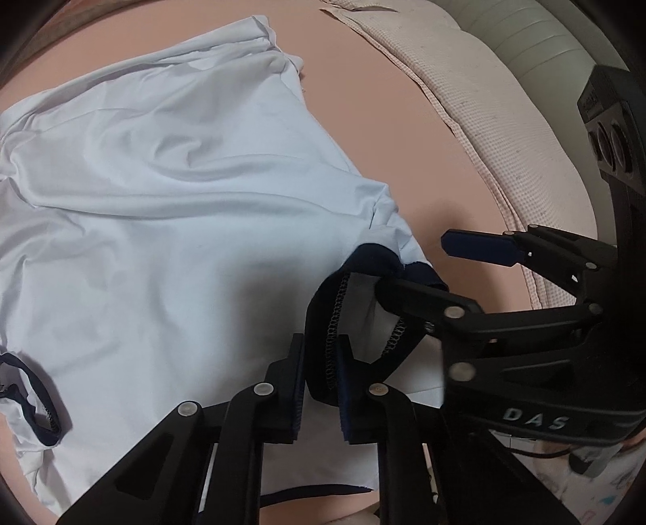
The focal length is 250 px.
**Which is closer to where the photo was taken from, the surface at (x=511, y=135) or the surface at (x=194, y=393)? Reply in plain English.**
The surface at (x=194, y=393), by the look of it.

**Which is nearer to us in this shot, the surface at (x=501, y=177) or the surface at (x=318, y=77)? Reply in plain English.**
The surface at (x=318, y=77).

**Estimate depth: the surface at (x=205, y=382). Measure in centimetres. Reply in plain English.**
I'd say 10.7 cm.

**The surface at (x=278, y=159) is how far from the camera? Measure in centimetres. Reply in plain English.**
14.3 cm from the camera.

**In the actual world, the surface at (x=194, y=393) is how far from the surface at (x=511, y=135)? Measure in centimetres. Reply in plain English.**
roughly 44.6 cm

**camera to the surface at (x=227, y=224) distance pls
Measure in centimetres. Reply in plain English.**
The camera is 12.6 cm from the surface at (x=227, y=224).

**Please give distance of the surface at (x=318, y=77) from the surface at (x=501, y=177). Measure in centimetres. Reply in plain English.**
~24.6 cm

